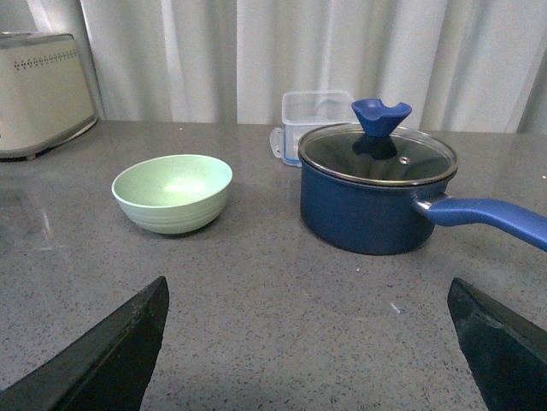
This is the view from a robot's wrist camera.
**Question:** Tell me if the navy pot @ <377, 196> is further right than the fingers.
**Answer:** Yes

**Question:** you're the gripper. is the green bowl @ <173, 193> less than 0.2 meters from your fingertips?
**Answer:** No

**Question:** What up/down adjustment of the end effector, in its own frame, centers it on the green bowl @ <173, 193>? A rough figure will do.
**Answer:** Down: 14 centimeters.

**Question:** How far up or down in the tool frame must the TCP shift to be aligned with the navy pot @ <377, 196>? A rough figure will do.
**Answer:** Down: 8 centimeters.

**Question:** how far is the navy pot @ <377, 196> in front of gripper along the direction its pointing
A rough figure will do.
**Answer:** Approximately 21 centimeters.

